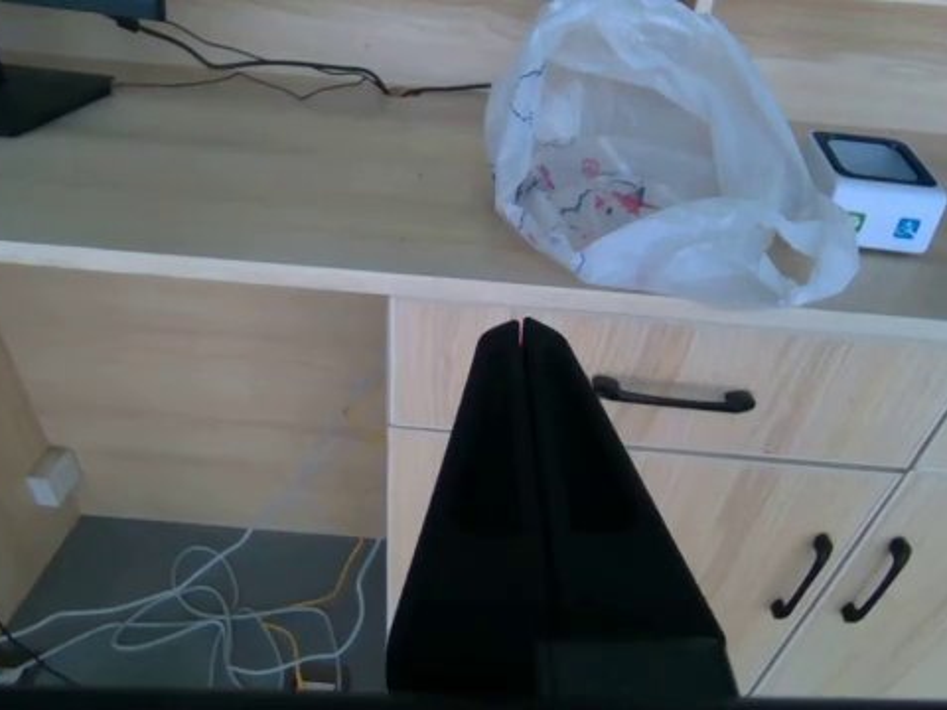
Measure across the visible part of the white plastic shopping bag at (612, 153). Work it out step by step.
True size ≈ 25.8 cm
Opposite edges: (488, 153), (801, 153)
Apparent size = 801 - 488 = 313 px
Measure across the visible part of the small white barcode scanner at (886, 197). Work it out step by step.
True size ≈ 13.3 cm
Opposite edges: (834, 132), (926, 248)
Apparent size = √((926 - 834)² + (248 - 132)²) = 148 px
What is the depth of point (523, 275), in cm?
47.4
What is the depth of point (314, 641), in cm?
124.7
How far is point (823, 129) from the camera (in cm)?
86.5
